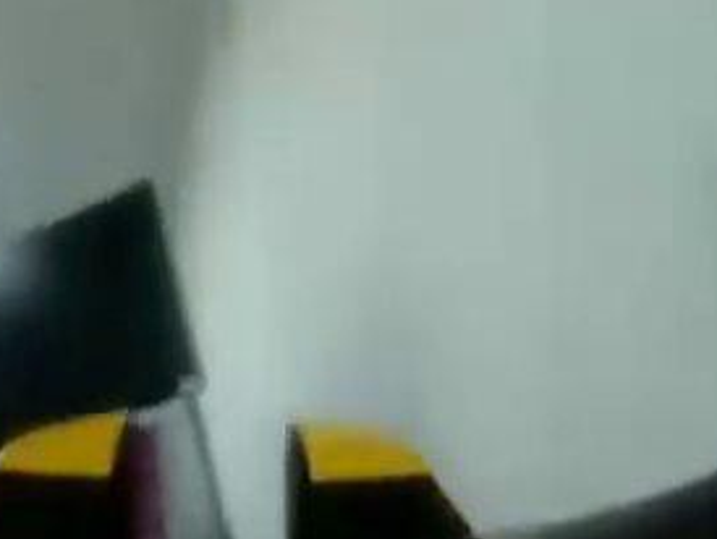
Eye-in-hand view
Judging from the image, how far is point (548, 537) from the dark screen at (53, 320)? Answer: 849 mm
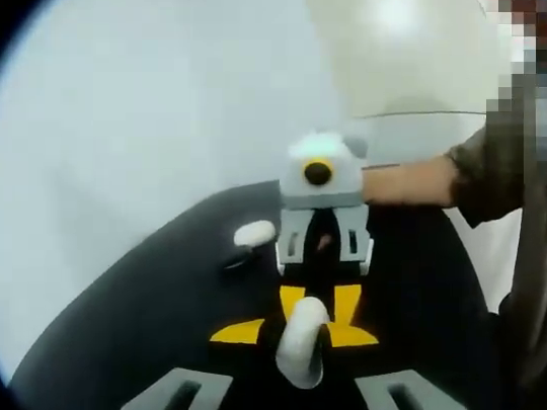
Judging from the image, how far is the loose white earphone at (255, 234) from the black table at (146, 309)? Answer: 195 mm
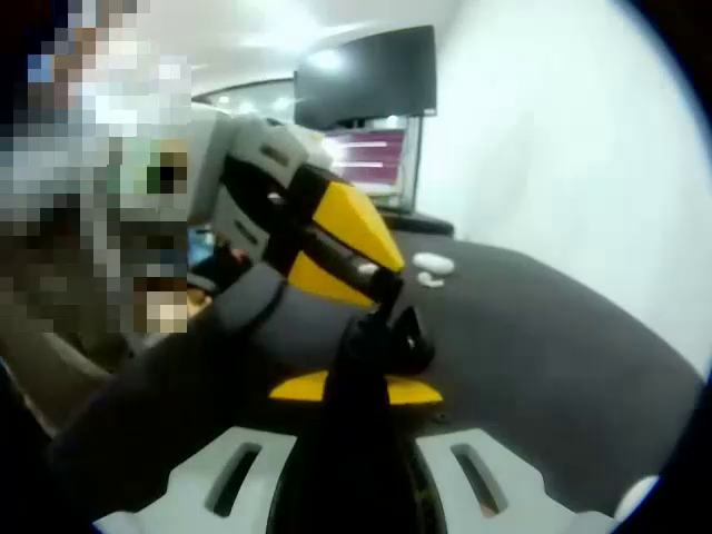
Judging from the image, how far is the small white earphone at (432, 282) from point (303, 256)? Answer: 210 mm
